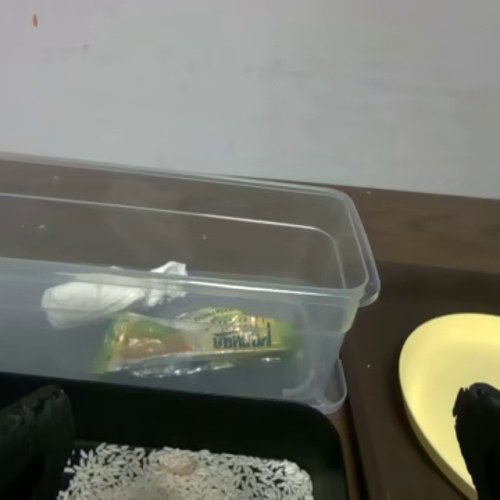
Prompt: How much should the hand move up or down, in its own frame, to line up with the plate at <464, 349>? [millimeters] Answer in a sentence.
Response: The up/down move of the end effector in its own frame that lines it up with the plate at <464, 349> is 156 millimeters down.

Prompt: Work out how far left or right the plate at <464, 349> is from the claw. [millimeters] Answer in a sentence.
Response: The sideways correction needed to align the end effector with the plate at <464, 349> is 160 millimeters right.

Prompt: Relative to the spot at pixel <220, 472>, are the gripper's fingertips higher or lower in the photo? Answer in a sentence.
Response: The gripper's fingertips are higher in the photo.

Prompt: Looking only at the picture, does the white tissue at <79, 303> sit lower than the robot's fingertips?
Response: No.

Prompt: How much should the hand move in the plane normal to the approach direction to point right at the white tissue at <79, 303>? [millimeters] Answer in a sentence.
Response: To center the white tissue at <79, 303> on the tool axis, the gripper moves 102 millimeters left and 65 millimeters down.

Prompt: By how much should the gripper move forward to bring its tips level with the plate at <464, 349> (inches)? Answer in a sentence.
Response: Along the tool axis, the plate at <464, 349> sits beyond the tool tip by 8.5 inches.

